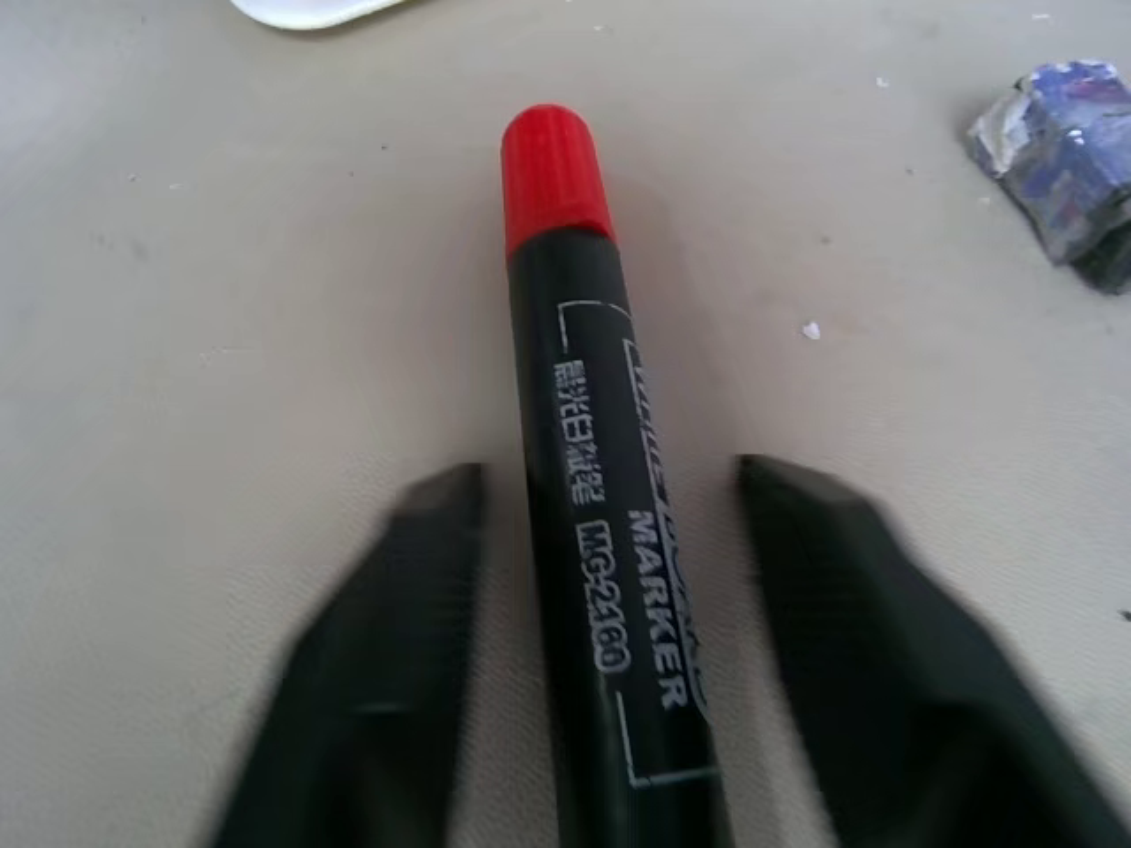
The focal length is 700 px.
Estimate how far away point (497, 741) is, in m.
0.09
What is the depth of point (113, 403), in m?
0.12
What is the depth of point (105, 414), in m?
0.12
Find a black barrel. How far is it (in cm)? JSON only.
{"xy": [584, 514], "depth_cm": 8.1}
